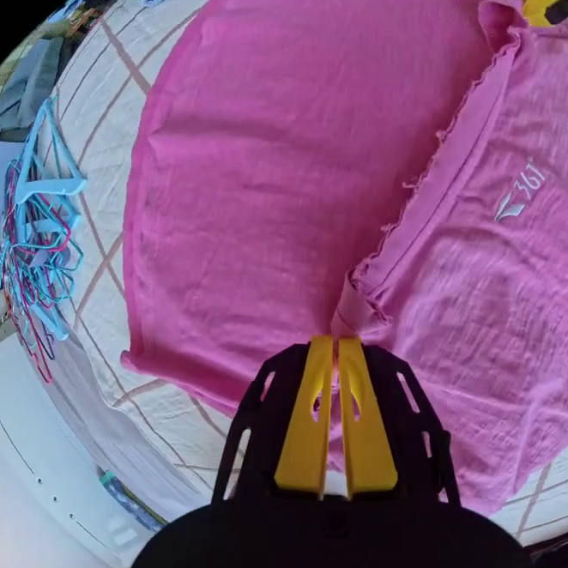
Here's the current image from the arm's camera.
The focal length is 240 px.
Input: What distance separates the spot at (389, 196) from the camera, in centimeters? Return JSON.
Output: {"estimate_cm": 16.0}
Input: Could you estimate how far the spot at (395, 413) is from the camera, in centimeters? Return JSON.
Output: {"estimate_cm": 6.7}
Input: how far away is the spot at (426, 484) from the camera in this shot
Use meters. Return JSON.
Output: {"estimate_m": 0.042}
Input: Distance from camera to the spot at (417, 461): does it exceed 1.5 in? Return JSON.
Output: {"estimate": true}
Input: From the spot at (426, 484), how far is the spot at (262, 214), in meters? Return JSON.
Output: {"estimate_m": 0.201}
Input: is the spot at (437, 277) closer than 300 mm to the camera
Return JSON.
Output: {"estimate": true}
